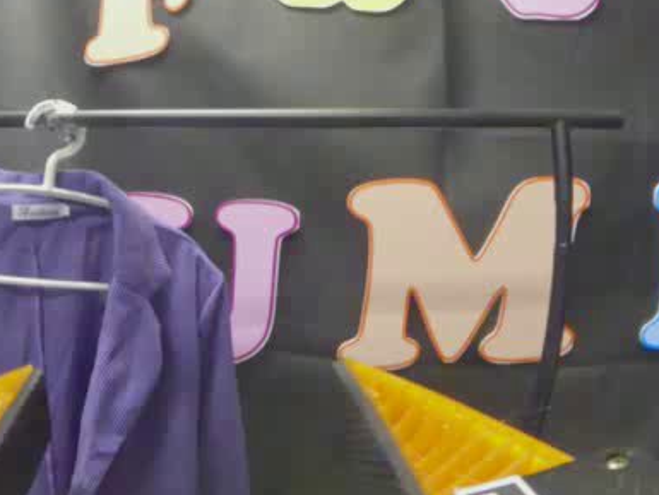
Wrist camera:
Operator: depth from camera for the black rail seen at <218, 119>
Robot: 45.7 cm
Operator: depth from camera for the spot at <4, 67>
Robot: 82.2 cm
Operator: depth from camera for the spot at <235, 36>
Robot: 81.5 cm
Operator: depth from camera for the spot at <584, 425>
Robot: 76.9 cm
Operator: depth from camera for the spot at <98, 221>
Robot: 49.4 cm
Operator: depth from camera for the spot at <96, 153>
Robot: 82.9 cm
